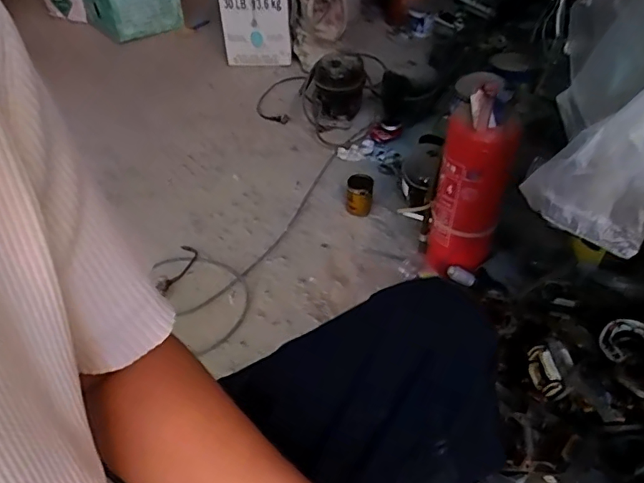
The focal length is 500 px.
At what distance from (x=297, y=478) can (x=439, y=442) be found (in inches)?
6.19

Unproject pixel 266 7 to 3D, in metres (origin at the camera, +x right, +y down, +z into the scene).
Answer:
(-0.190, -0.807, 1.718)

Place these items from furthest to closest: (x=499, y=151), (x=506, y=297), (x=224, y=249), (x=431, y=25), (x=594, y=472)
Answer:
(x=431, y=25), (x=224, y=249), (x=506, y=297), (x=499, y=151), (x=594, y=472)

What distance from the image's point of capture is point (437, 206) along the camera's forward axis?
1006mm

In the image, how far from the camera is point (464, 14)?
190.3cm

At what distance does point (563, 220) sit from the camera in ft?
1.711

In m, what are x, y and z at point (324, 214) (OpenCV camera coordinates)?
(0.007, -0.070, 1.288)

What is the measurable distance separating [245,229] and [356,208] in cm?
27.8

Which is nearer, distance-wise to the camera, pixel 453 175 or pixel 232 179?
pixel 453 175

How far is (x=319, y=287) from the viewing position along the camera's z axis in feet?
3.571

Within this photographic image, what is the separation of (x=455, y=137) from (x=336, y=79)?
706 millimetres

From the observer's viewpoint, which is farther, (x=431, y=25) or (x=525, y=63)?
(x=431, y=25)

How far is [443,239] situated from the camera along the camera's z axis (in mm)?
1038

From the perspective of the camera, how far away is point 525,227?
117.7 centimetres

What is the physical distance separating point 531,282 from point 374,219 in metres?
0.407

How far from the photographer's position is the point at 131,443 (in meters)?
0.299

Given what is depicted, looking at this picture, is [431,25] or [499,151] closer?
[499,151]

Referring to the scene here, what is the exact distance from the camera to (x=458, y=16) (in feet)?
6.264

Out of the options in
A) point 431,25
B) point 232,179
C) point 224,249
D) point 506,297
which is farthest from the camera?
point 431,25

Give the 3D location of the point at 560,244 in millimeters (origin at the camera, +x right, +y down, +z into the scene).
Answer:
(543, 6, 1135)

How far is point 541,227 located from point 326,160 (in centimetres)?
62.3

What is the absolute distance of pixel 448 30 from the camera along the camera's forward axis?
1.976 metres

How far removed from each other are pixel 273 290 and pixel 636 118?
755 mm
